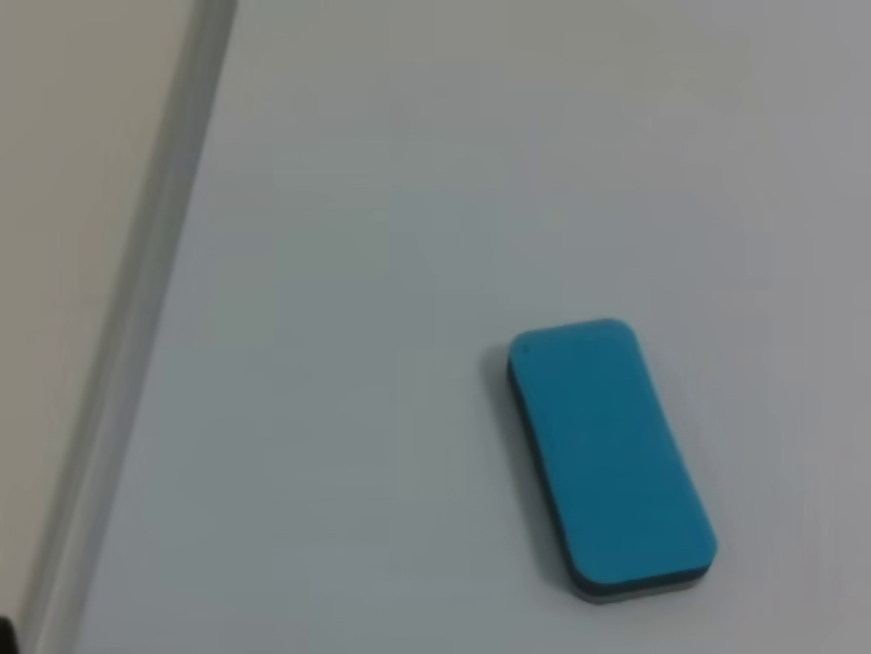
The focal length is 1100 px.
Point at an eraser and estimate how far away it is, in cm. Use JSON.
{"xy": [636, 535], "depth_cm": 38.2}
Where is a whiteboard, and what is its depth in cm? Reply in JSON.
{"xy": [335, 644], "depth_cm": 38.2}
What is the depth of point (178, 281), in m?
0.46
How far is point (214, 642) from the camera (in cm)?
38.4
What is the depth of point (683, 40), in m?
0.52
